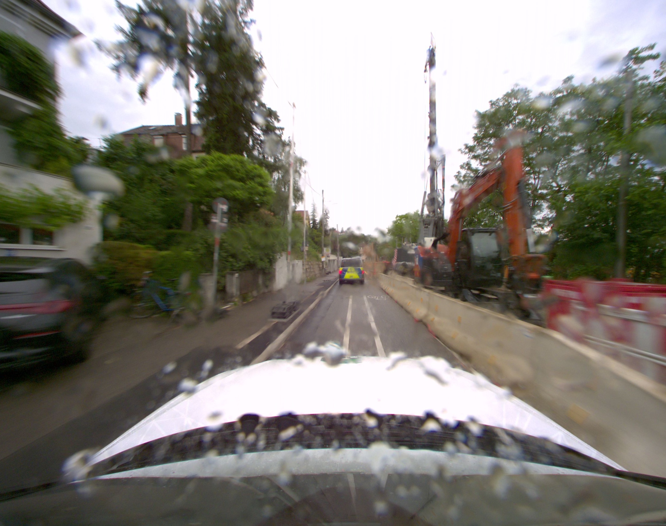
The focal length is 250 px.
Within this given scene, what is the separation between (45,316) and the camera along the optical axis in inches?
112

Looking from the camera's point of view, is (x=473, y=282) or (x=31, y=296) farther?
(x=473, y=282)

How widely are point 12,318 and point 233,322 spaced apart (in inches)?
138

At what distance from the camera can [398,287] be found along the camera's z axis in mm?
10311

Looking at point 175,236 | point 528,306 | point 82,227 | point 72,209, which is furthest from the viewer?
point 175,236

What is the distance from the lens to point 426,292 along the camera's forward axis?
6.50 metres

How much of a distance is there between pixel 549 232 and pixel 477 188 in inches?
413

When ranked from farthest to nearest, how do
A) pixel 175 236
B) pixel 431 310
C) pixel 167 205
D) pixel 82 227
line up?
pixel 167 205, pixel 175 236, pixel 82 227, pixel 431 310

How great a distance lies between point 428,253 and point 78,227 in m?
10.7

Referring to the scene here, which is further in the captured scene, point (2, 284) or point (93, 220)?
point (93, 220)

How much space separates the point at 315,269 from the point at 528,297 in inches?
861

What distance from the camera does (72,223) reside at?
21.3 ft

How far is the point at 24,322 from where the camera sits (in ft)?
9.11

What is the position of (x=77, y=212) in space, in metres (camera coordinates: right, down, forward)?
(-7.05, -1.33, 6.76)

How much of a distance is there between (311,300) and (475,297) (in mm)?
5620

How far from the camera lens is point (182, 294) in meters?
5.85

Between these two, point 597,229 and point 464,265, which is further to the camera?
point 597,229

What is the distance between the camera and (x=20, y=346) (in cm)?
269

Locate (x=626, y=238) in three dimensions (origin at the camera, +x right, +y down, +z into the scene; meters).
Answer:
(14.42, -1.15, 12.43)

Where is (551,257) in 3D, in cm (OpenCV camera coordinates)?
(1360, -27, 1585)

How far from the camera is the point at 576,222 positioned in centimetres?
1220

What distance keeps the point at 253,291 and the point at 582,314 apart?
9225 mm

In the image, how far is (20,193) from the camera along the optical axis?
5833 mm
